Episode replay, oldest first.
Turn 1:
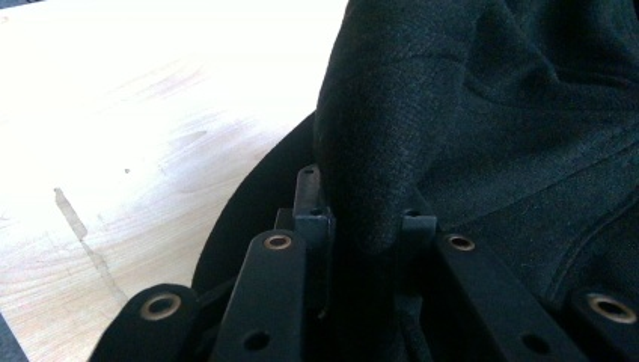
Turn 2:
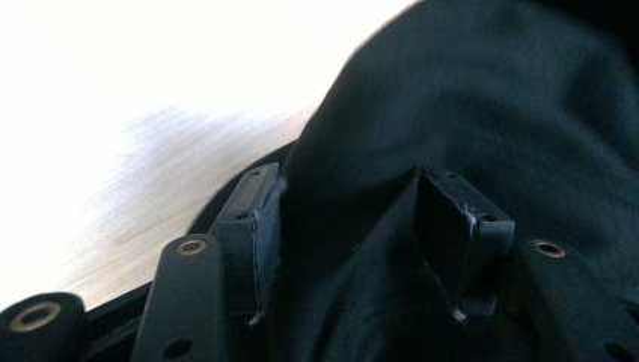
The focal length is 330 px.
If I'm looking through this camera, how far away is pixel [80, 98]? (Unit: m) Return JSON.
{"value_m": 0.276}
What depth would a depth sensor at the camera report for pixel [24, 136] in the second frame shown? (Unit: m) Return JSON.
{"value_m": 0.258}
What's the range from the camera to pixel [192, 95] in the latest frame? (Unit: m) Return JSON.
{"value_m": 0.311}
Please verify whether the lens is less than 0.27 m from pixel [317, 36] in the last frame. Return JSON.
{"value": false}
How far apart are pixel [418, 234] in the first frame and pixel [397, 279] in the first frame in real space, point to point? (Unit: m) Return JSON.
{"value_m": 0.013}
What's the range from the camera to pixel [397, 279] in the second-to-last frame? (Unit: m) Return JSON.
{"value_m": 0.082}
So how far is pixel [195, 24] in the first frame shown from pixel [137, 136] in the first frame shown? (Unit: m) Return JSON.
{"value_m": 0.158}
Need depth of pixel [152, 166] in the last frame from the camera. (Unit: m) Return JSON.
{"value_m": 0.290}
